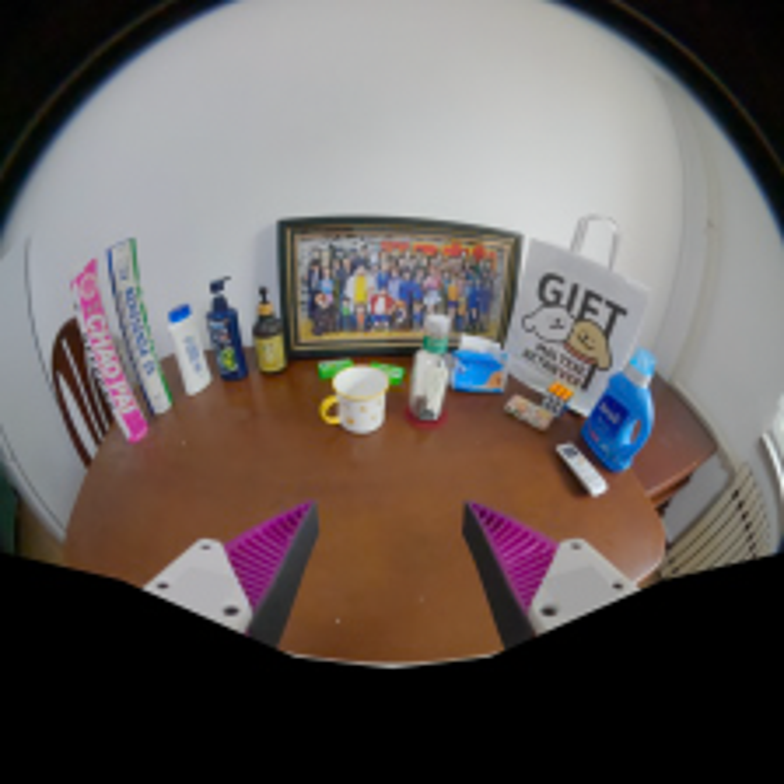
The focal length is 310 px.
**Question:** If a tracker's offset is estimated x minus true x (rightward positive), and it put the estimate on the cream mug when the truth was the bottle @ (607, 428), is the offset negative or positive?
**Answer:** negative

**Question:** Is the cream mug's center x pixel coordinate greater than the bottle @ (607, 428)'s?
**Answer:** no

